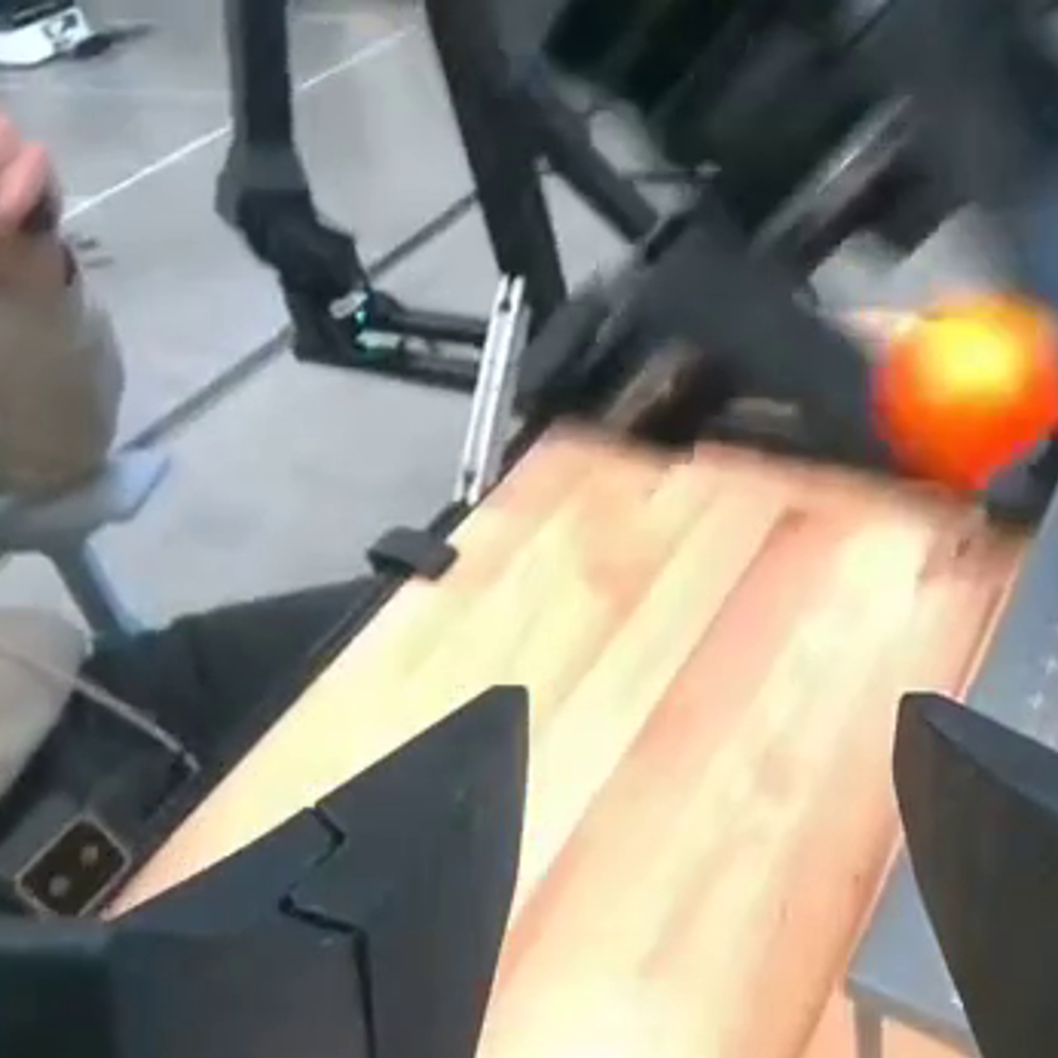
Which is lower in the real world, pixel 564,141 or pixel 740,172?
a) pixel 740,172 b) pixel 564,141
b
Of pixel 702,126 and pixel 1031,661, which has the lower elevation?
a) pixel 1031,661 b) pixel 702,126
a
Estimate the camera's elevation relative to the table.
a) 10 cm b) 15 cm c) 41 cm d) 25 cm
c
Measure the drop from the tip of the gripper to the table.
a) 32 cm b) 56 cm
a
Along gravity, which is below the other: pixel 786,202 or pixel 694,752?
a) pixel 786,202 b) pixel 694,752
b
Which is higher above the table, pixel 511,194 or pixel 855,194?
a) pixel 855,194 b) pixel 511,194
a
